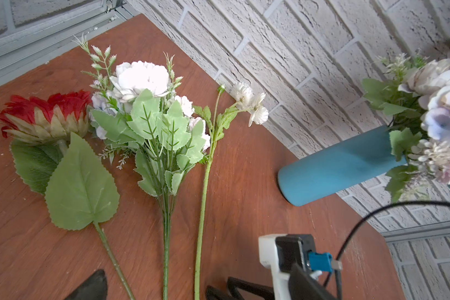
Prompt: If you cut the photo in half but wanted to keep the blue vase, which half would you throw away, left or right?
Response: Left

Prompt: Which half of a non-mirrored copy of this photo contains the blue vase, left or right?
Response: Right

